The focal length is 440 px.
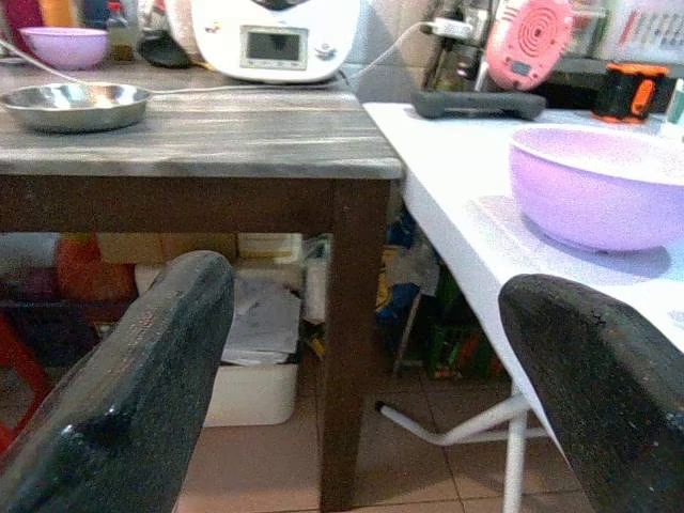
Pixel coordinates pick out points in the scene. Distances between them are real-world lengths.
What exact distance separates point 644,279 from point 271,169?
32.1cm

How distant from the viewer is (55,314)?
1.045m

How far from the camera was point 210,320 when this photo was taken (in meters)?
0.083

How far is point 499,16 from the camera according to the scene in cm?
67.8

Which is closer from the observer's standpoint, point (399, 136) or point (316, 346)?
point (399, 136)

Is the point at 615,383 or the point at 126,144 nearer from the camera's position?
the point at 615,383

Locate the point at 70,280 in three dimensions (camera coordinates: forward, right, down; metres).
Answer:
(1.023, -0.653, 0.061)

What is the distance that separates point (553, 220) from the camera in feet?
0.923

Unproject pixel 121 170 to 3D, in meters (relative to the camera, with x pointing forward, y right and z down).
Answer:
(0.412, -0.214, -0.081)

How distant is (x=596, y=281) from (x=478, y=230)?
87 mm

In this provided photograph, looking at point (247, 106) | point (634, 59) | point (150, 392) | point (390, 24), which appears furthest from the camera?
point (390, 24)

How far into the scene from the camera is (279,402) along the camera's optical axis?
3.191 ft

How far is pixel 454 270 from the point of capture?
1.066 ft

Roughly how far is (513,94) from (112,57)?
819 millimetres

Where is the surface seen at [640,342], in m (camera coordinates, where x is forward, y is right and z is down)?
(0.068, 0.047, 0.014)

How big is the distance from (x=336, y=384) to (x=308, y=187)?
0.319m

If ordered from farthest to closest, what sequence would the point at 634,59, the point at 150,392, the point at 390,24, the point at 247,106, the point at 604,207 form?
the point at 390,24
the point at 634,59
the point at 247,106
the point at 604,207
the point at 150,392

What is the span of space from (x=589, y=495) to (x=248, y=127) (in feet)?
1.716

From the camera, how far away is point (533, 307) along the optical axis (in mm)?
91

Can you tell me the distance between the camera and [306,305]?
1026mm

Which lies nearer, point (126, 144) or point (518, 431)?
point (126, 144)

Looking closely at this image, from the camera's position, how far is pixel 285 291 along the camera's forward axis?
100.0cm

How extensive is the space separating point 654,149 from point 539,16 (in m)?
0.461
